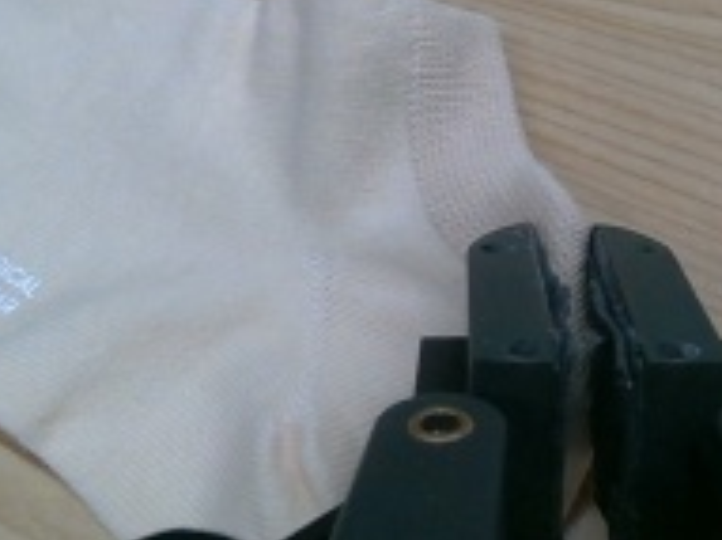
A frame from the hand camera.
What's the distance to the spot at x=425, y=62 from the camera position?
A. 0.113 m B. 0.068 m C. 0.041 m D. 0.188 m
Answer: A
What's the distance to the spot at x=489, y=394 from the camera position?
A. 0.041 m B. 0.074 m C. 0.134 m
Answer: B
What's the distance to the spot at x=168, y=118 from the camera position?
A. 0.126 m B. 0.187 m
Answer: A
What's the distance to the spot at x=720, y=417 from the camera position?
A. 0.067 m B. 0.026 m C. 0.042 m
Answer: A
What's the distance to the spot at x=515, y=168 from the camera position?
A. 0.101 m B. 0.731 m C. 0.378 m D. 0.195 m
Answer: A
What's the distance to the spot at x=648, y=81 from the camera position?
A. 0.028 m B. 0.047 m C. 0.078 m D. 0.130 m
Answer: D
